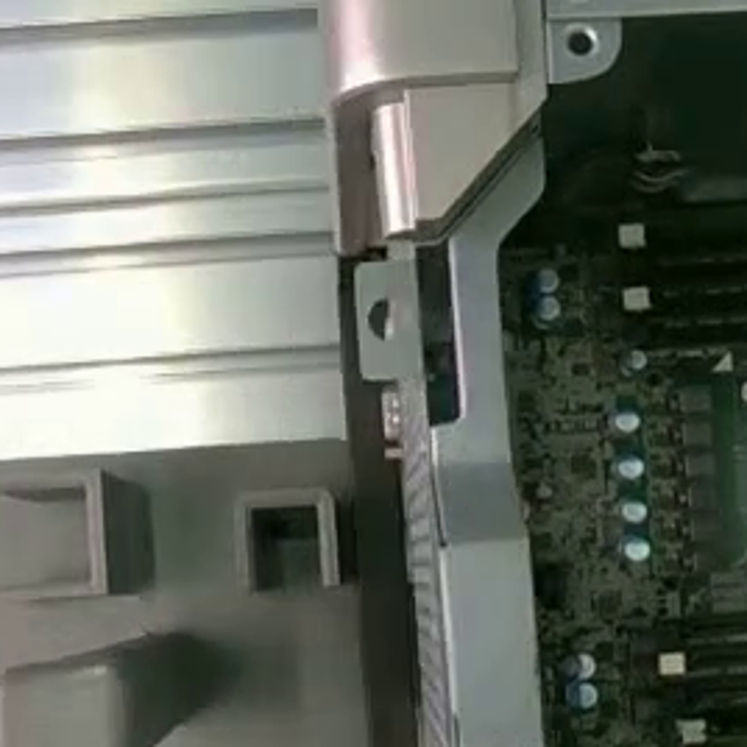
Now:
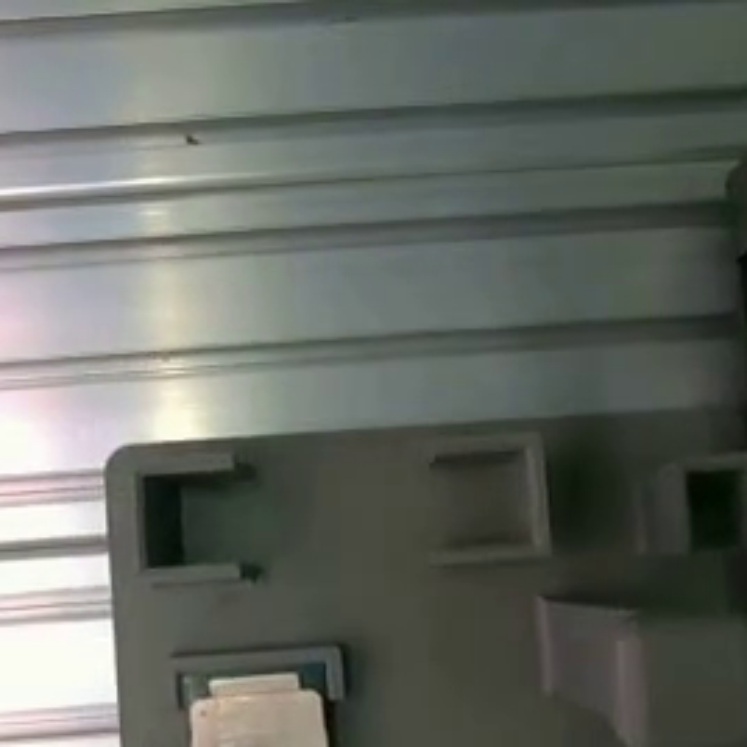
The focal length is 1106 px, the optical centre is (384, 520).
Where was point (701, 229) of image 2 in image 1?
[320, 260]
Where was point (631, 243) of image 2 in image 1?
[249, 274]
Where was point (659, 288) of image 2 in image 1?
[277, 319]
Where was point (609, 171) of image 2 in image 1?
[228, 201]
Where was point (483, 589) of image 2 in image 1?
[87, 623]
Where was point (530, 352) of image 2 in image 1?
[145, 384]
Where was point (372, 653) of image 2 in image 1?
out of view
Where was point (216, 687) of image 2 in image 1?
out of view
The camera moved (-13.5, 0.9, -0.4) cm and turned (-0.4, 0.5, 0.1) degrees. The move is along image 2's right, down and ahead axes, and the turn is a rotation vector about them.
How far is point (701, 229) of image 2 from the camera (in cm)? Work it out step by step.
Match in image 1: (320, 260)
Lens distortion: small
With the camera's turn undone = (320, 260) rotated by (0.4, -0.5, -0.1) degrees = (310, 252)
Disparity in x = 310 - 701 = -391 px
Pixels from centre = 310 - 384 = -74 px
Depth = (focal length · move right - pixels from centre · move ahead) / disparity = (1106 · (-13.5) - (-74) · (-0.4)) / (-391) = (-14931 - 29.6) / (-391) = -14960.6 / (-391) = 38.3 cm
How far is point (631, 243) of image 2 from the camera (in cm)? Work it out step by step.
Match in image 1: (249, 274)
Lens distortion: small
With the camera's turn undone = (249, 274) rotated by (0.4, -0.5, -0.1) degrees = (239, 266)
Disparity in x = 239 - 631 = -392 px
Pixels from centre = 239 - 384 = -145 px
Depth = (focal length · move right - pixels from centre · move ahead) / disparity = (1106 · (-13.5) - (-145) · (-0.4)) / (-392) = (-14931 - 58) / (-392) = -14989 / (-392) = 38.2 cm
